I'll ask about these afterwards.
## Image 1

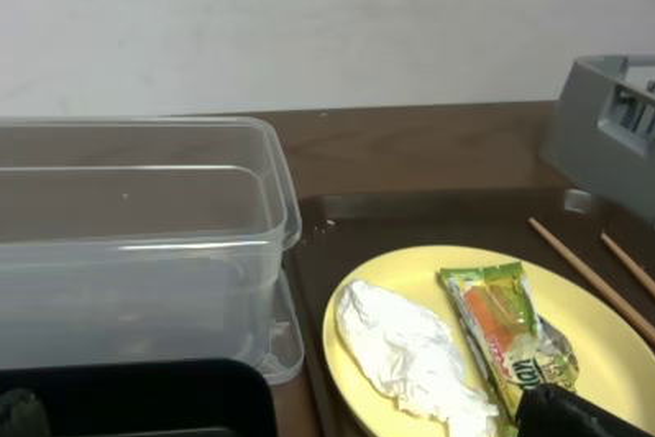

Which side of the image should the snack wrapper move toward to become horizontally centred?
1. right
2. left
2.
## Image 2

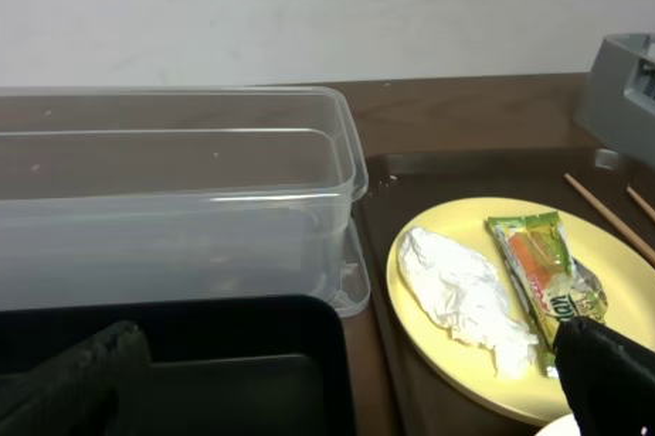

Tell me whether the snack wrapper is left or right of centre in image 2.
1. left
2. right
2.
